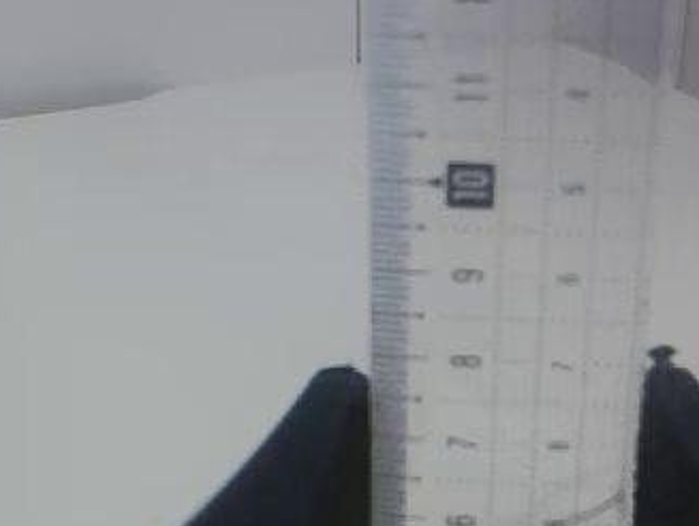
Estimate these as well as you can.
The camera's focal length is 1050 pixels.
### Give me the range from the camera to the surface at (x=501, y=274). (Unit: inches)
Approximately 4.6 inches

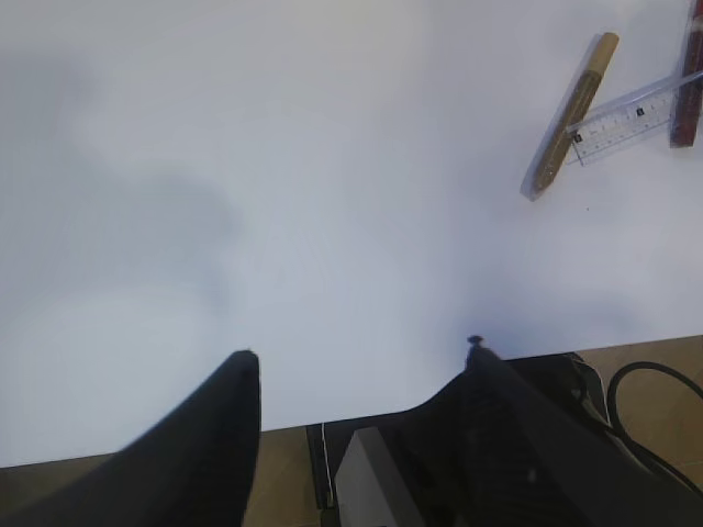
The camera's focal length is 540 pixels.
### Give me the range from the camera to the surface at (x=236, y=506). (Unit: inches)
Approximately 4.0 inches

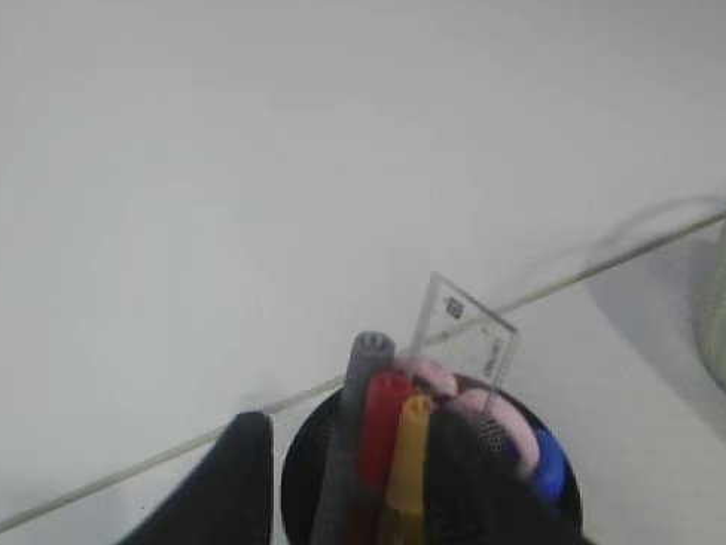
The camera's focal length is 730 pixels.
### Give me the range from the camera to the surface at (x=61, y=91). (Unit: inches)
Approximately 20.0 inches

